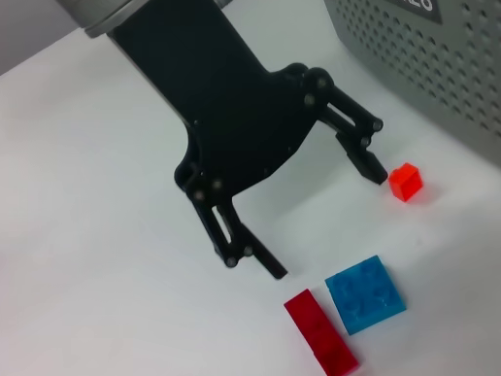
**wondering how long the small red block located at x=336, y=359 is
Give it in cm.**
Somewhere around 4.8 centimetres.

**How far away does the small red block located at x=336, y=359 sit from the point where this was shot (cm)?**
About 28.4 centimetres from the camera.

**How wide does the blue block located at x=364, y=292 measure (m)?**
Just about 0.031 metres.

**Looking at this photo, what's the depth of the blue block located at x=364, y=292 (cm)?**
Looks like 30.2 centimetres.

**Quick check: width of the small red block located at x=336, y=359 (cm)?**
About 1.4 centimetres.

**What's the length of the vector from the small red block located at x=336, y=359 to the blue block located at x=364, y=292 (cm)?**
Roughly 3.7 centimetres in a straight line.

